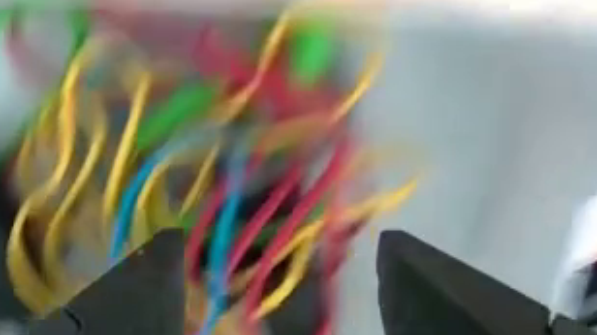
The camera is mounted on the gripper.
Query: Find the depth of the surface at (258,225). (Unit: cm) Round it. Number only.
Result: 17
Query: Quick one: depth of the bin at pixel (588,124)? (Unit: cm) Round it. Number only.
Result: 22
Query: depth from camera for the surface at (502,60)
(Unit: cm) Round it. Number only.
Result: 20
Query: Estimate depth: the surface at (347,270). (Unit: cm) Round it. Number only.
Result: 22
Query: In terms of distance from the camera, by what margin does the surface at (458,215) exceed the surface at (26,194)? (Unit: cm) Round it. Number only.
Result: 4
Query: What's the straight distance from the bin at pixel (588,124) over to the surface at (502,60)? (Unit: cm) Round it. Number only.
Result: 4
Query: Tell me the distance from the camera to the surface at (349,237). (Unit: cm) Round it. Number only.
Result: 21
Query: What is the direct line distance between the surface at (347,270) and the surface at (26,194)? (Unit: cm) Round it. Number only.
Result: 11
